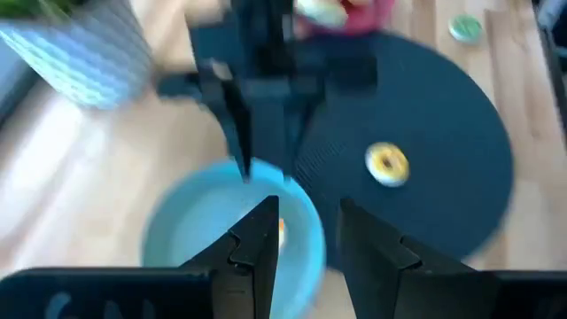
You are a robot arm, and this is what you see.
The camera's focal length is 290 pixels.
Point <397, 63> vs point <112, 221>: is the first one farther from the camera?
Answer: yes
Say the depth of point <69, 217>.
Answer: 12.7 inches, roughly.
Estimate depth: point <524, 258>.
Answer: It's 13.5 inches away.
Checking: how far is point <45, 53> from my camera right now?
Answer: Its depth is about 11.4 inches.
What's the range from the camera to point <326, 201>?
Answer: About 14.0 inches.
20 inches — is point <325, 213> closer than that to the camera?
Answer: yes
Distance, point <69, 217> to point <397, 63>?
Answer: ~19.7 inches
